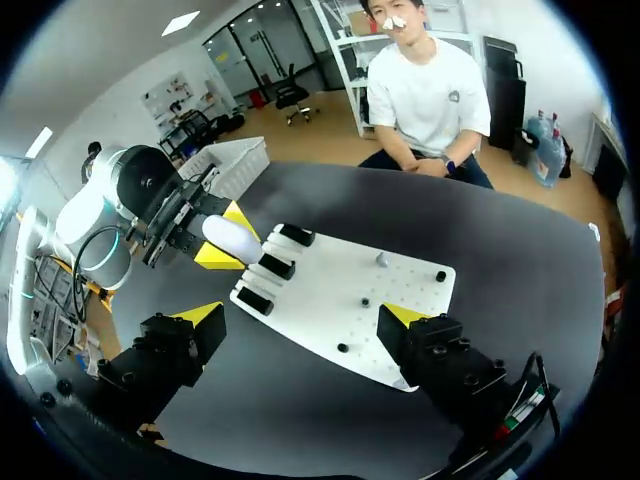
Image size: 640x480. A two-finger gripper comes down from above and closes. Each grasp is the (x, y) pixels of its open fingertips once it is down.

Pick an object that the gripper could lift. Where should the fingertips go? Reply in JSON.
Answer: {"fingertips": [[292, 248], [306, 227]]}

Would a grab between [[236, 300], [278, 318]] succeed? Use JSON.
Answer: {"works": true}

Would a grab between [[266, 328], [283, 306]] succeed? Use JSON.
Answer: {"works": false, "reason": "slips"}

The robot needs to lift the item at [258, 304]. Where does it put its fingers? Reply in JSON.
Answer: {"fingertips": [[251, 315], [265, 290]]}

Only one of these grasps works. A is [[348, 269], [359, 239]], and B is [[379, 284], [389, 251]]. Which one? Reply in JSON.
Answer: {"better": "B", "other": "misses"}

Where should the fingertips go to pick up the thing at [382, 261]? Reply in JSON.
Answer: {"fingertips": [[376, 276], [390, 257]]}

